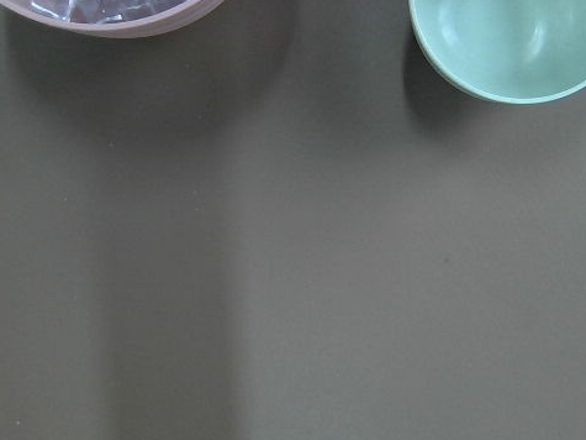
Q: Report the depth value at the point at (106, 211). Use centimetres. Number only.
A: 39.7
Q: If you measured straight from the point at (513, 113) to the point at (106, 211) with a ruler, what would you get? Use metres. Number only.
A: 0.287
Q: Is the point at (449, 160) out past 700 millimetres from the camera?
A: no
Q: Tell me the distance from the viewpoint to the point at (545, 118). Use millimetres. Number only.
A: 383
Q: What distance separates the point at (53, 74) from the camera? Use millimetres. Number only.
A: 398
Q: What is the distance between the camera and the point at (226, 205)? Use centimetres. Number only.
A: 39.4
